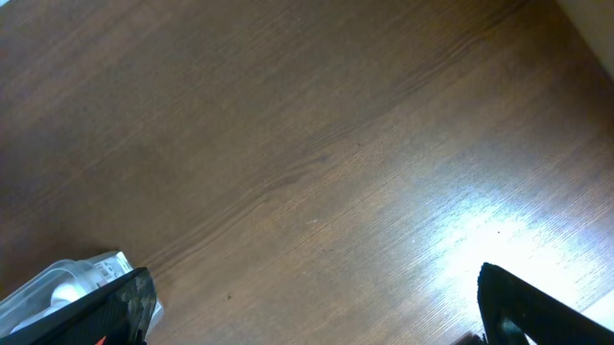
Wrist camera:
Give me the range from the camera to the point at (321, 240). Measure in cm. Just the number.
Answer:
41.7
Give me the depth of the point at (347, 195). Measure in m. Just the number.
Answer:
0.417
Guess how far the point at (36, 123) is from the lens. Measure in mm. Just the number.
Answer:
416
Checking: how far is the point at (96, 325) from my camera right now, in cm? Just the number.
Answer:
6.3
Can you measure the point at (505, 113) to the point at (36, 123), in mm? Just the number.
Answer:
632
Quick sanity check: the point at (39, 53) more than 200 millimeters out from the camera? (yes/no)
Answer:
Yes
